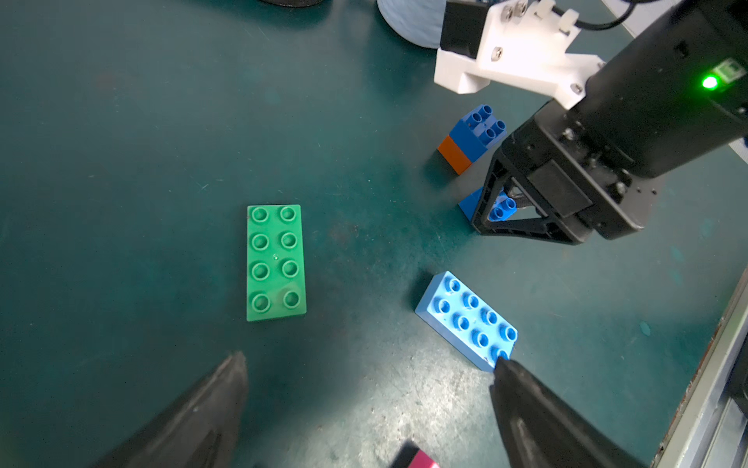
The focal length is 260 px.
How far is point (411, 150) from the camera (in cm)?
22.9
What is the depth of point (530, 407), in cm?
7.7
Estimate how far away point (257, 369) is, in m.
0.147
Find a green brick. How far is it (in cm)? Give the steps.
Pixel: (275, 262)
Opposite edges: (274, 205), (276, 317)
Apparent span = sqrt((276 - 274)^2 + (317 - 205)^2) = 112 px
Actual span: about 6.3 cm
Depth = focal length * actual span / apparent span = 260 * 6.3 / 112 = 14.6 cm
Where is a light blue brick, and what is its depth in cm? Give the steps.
Pixel: (470, 320)
Opposite edges: (449, 343), (484, 301)
Apparent span = sqrt((484 - 449)^2 + (343 - 301)^2) = 55 px
Actual span: about 3.5 cm
Depth = focal length * actual span / apparent span = 260 * 3.5 / 55 = 16.5 cm
